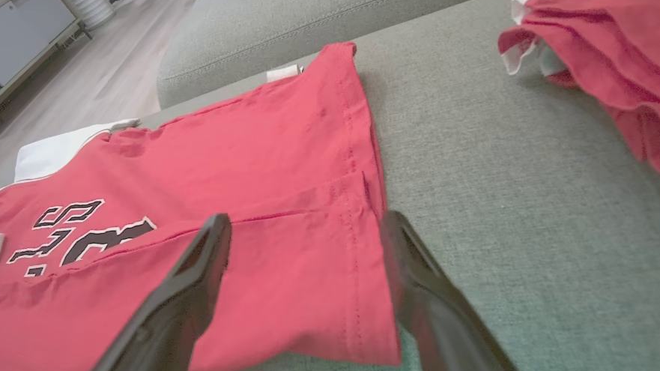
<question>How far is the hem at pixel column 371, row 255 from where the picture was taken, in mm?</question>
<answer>160</answer>
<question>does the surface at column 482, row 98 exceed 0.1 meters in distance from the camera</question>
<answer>Yes</answer>
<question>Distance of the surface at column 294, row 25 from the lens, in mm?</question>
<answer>508</answer>
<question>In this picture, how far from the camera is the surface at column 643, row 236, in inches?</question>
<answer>5.5</answer>
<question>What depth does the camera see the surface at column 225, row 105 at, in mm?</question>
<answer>304</answer>
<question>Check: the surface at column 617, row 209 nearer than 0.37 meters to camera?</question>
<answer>Yes</answer>
